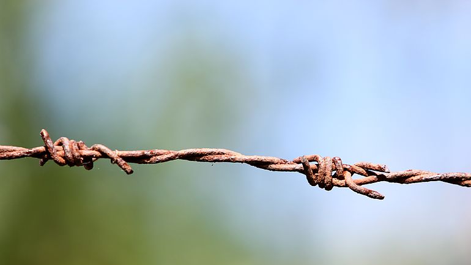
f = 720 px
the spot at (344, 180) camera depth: 11.2 inches
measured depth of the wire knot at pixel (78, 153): 10.8 inches
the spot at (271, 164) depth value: 11.1 inches
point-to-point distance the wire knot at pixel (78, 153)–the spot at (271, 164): 2.9 inches
